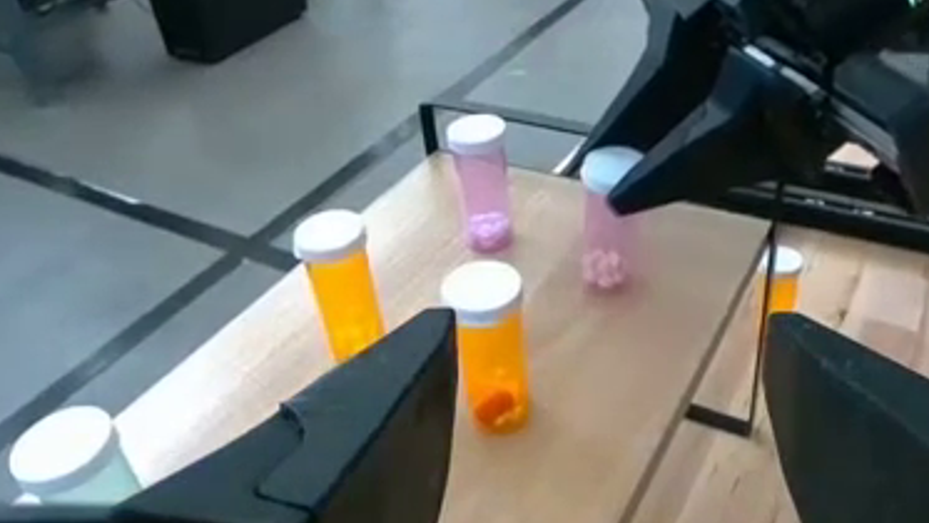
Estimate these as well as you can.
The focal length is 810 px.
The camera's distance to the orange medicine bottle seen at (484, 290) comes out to 268 millimetres.
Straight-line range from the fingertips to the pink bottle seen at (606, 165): 219 millimetres.
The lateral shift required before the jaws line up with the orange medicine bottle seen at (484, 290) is 33 millimetres to the left.
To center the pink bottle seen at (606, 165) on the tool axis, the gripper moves 11 millimetres to the right and 39 millimetres down.
